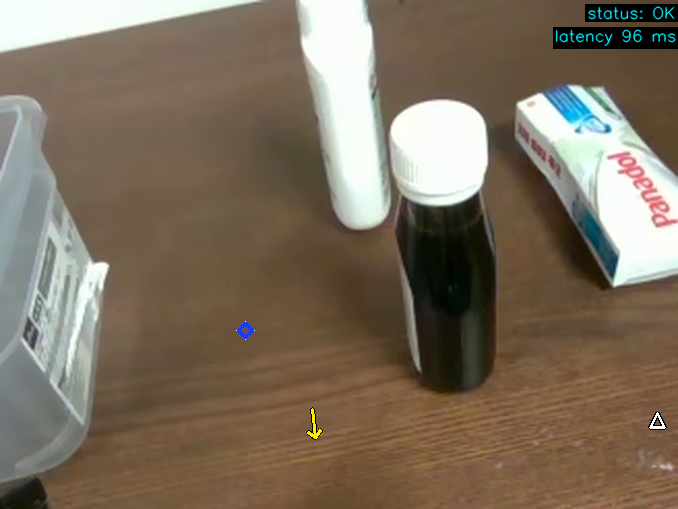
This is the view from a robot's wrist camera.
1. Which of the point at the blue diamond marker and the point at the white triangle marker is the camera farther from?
the point at the blue diamond marker
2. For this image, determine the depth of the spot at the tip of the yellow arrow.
0.261 metres
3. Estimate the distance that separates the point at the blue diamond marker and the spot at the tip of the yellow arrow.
0.069 metres
